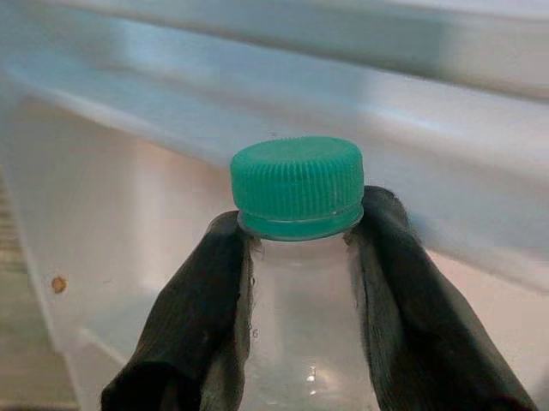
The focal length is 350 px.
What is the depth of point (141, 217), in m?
0.256
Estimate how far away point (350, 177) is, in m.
0.074
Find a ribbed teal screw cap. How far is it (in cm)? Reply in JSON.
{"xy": [298, 187], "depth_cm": 6.9}
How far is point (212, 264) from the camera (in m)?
0.070
